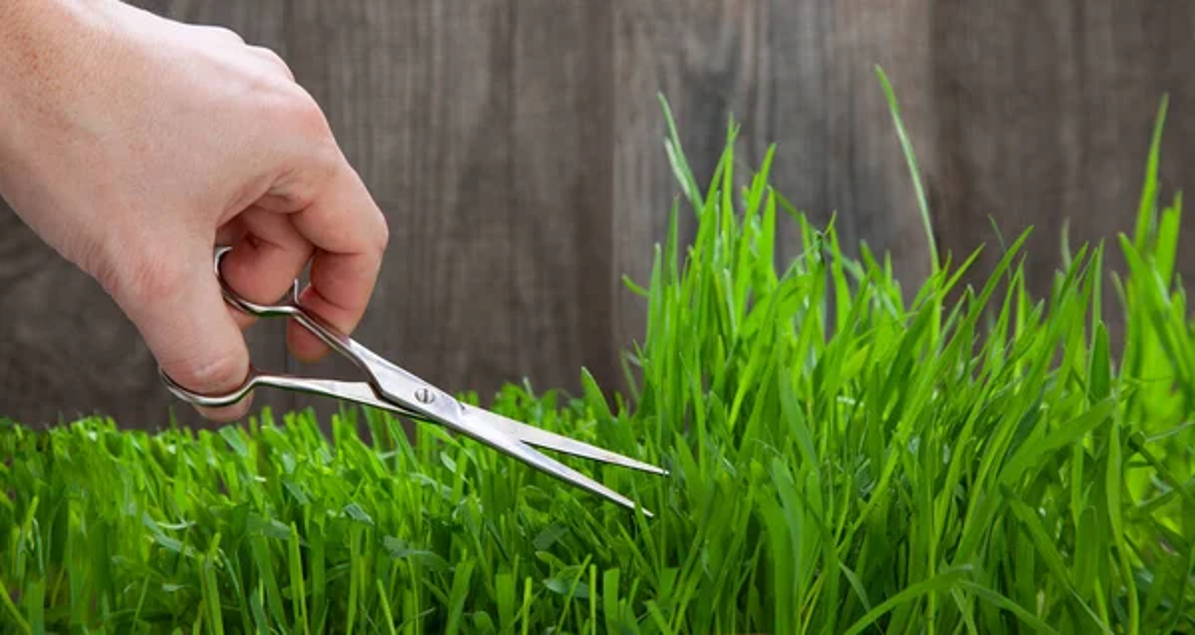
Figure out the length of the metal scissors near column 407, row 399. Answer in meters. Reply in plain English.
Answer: 0.160 m end to end.
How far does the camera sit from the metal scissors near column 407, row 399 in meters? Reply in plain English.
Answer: Looks like 0.617 m.
